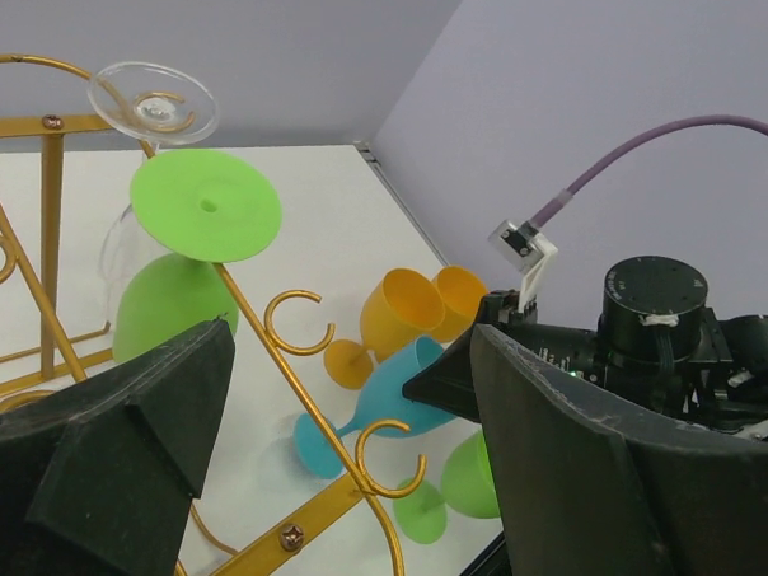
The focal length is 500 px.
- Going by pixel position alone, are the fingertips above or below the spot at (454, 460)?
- Above.
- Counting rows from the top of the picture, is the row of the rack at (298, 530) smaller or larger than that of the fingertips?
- Larger.
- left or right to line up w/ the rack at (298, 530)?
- Left.
